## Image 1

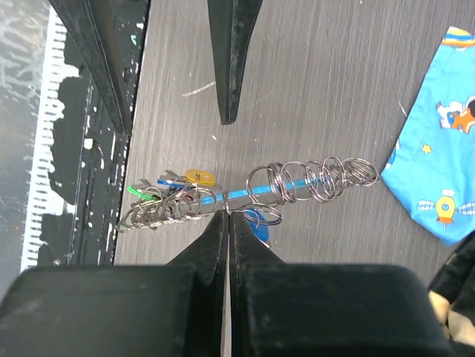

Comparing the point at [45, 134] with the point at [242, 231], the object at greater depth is the point at [45, 134].
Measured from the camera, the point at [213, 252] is 9.0 cm away.
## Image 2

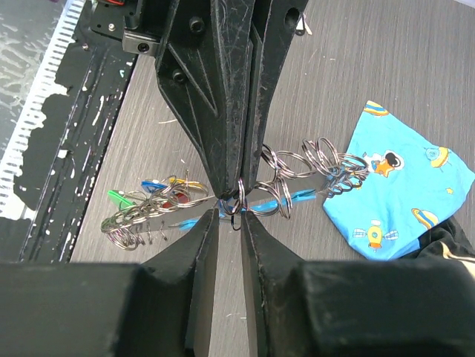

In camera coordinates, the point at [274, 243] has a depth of 9.9 cm.
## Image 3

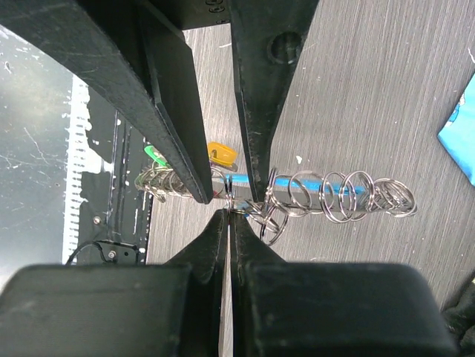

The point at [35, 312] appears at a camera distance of 3.1 cm.
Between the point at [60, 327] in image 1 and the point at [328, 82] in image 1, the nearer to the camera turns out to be the point at [60, 327] in image 1.
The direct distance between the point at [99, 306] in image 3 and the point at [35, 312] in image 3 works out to 0.7 cm.
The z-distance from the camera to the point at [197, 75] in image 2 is 14.0 cm.
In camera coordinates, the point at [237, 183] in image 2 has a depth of 13.3 cm.
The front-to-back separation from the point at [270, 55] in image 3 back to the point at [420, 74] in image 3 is 28.9 cm.
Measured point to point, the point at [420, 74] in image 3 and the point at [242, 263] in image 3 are 39.8 cm apart.
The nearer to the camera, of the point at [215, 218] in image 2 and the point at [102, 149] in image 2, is the point at [215, 218] in image 2.
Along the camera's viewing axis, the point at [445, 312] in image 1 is 40.3 cm out.
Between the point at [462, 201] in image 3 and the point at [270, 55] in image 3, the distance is 43.2 cm.
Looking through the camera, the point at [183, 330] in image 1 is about 3.9 cm away.
